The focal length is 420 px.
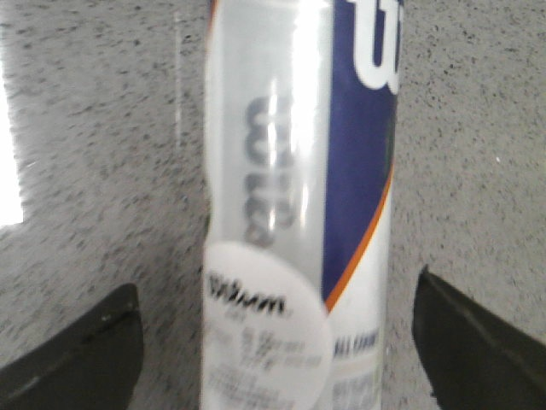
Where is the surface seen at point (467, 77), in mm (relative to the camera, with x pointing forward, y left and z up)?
(248, -116, 69)

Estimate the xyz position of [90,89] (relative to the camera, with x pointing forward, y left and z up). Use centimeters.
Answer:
(17.0, 7.2, 4.3)

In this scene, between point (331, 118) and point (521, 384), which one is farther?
point (331, 118)

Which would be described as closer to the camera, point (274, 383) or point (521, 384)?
point (521, 384)

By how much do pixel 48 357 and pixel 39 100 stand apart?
11.8cm

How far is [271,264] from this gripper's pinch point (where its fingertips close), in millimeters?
22

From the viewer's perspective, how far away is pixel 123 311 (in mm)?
101

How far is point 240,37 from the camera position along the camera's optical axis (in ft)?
0.43

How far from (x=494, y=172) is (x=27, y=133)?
253 millimetres

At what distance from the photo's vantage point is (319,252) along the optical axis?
5.33 inches

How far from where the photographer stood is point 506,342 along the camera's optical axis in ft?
0.26

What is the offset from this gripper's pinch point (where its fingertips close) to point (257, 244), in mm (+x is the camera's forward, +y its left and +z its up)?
(21, 7, 16)

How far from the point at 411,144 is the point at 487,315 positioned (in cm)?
15.9

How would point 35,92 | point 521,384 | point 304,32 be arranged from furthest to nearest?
point 35,92
point 304,32
point 521,384

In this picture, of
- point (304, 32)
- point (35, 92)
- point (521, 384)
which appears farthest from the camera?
point (35, 92)

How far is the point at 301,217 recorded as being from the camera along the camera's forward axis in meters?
0.13

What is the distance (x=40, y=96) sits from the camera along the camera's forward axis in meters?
0.16

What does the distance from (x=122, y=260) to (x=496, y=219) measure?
223 mm

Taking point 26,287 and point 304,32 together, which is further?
point 26,287

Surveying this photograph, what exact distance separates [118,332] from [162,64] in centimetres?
12.0

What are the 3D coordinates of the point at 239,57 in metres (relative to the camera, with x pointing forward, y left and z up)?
(0.132, 0.010, 0.043)

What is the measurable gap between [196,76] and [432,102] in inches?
5.32

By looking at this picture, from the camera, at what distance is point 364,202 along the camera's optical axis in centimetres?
14.0

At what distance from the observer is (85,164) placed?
17.2 cm

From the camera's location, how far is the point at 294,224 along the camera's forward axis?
0.13m

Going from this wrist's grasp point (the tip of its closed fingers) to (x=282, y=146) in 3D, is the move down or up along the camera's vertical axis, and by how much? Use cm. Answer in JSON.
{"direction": "up", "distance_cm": 4.7}

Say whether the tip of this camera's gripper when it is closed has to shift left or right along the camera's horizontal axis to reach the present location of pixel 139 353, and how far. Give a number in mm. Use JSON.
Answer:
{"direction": "left", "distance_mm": 37}
